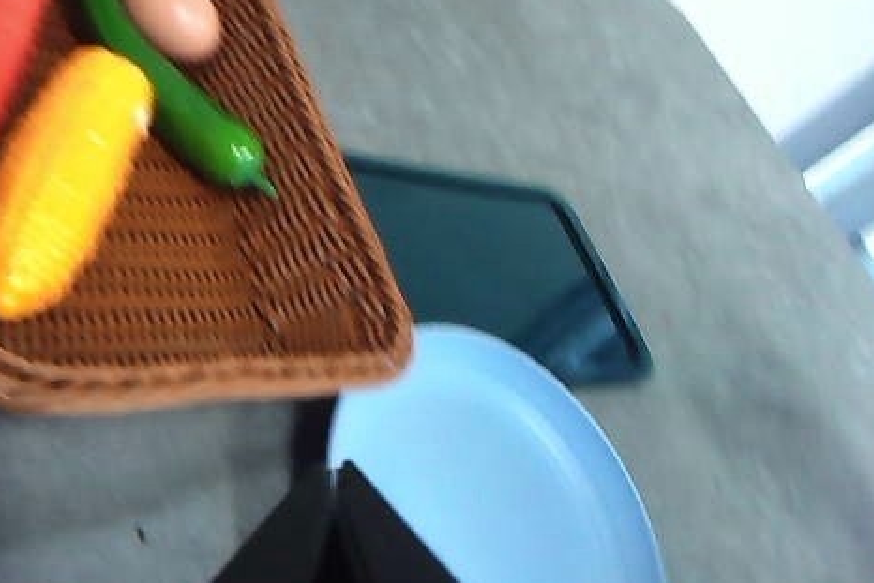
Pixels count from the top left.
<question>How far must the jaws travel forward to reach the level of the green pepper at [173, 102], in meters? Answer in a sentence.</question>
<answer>Moving straight along its axis, the tool tip reaches the level of the green pepper at [173, 102] after 0.308 meters.</answer>
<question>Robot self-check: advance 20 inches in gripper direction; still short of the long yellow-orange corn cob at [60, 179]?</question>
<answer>No</answer>
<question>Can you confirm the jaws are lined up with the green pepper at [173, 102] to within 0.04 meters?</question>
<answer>No</answer>
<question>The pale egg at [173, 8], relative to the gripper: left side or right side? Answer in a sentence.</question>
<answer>From the hand's current position, the pale egg at [173, 8] is to the left.</answer>
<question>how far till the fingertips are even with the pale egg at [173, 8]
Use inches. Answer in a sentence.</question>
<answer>Only counting the approach direction, the pale egg at [173, 8] is forward of the fingertip plane by 13.9 inches.</answer>
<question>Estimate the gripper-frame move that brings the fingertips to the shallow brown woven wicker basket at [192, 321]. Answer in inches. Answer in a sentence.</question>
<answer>In the end effector's own frame, reaching the shallow brown woven wicker basket at [192, 321] takes a move of 2.5 inches to the left, 3.0 inches down and 9.3 inches forward.</answer>
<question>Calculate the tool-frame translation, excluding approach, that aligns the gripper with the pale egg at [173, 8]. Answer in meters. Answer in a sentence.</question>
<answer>To line the gripper up with the pale egg at [173, 8] in its own frame, it should move 0.084 meters to the left and 0.049 meters up.</answer>
